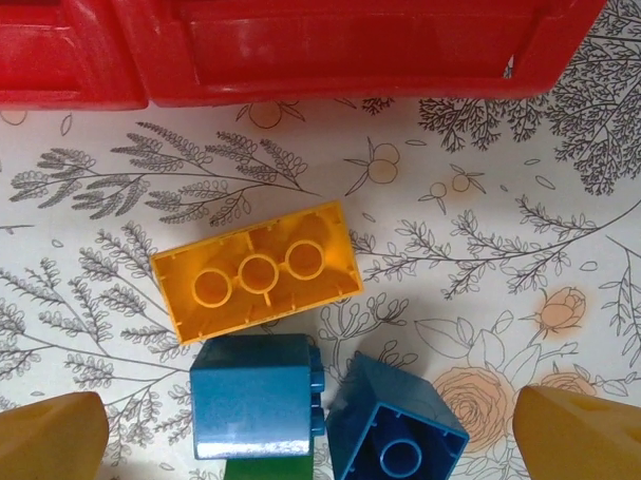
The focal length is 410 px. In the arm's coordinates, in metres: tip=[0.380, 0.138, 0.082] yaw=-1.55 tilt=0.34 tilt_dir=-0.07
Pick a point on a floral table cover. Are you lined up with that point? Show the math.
Floral table cover: pixel (494, 213)
Going straight down, the gripper lands at: (304, 344)
Gap right in the picture ≈ 0.075 m
Gap up in the picture ≈ 0.043 m
Picture right, in the arm's axes = (cos(yaw), sin(yaw)) = (cos(-1.55), sin(-1.55)) = (0.021, -1.000)
Picture up, in the arm's axes = (-sin(yaw), cos(yaw)) = (1.000, 0.021)
Move = gap right * picture right + gap up * picture up = 0.075 * (0.021, -1.000) + 0.043 * (1.000, 0.021) = (0.045, -0.074) m
Target = tip + move = (0.380, 0.138) + (0.045, -0.074) = (0.425, 0.064) m
Length of the move = sqrt(0.045^2 + (-0.074)^2) = 0.087 m
Lined up (within 0.02 m)? 0.087 >= 0.02, so no
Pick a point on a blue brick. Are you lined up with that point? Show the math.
Blue brick: pixel (257, 385)
Going straight down, the gripper lands at: (304, 344)
Gap right in the picture ≈ -0.015 m
Gap up in the picture ≈ -0.010 m
Picture right, in the arm's axes = (cos(yaw), sin(yaw)) = (cos(-1.55), sin(-1.55)) = (0.021, -1.000)
Picture up, in the arm's axes = (-sin(yaw), cos(yaw)) = (1.000, 0.021)
Move = gap right * picture right + gap up * picture up = -0.015 * (0.021, -1.000) + (-0.010) * (1.000, 0.021) = (-0.010, 0.015) m
Target = tip + move = (0.380, 0.138) + (-0.010, 0.015) = (0.370, 0.153) m
Length of the move = sqrt((-0.010)^2 + 0.015^2) = 0.018 m
Lined up (within 0.02 m)? 0.018 < 0.02, so yes
